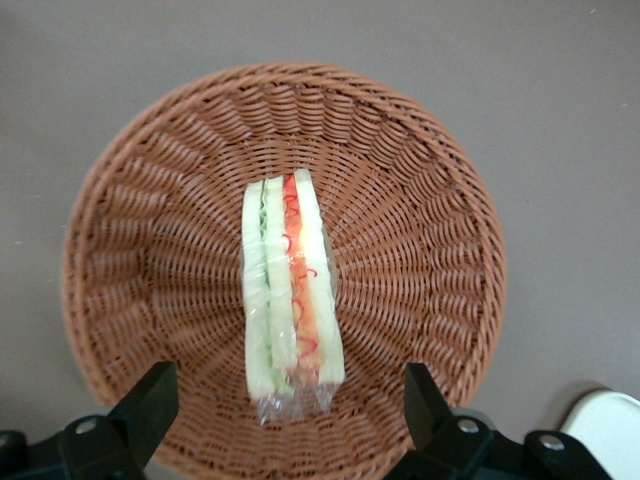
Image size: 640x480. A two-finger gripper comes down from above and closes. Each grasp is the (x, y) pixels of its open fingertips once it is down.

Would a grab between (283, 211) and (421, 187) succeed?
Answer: No

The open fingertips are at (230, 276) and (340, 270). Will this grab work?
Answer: Yes

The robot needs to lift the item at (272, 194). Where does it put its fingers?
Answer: [[224, 280], [346, 265]]

